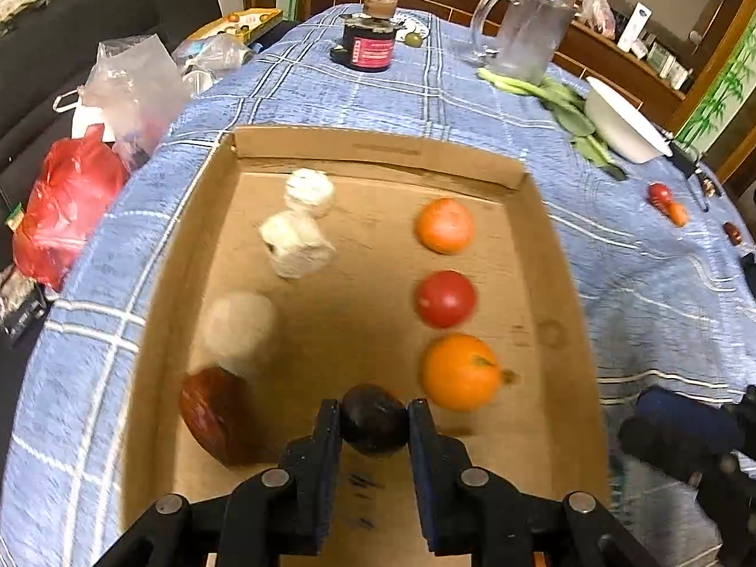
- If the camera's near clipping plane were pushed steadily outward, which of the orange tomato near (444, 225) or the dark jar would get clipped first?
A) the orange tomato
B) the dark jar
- A)
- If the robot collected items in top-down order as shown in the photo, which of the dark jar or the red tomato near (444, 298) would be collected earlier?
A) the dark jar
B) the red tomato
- A)
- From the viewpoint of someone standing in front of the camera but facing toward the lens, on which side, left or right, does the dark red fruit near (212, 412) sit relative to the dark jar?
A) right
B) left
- A)
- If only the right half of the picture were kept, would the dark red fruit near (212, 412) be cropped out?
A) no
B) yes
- B)
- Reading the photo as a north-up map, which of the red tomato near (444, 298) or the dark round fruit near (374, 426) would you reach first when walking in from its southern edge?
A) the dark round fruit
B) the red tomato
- A)
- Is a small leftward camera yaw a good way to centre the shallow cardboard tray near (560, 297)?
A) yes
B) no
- B)
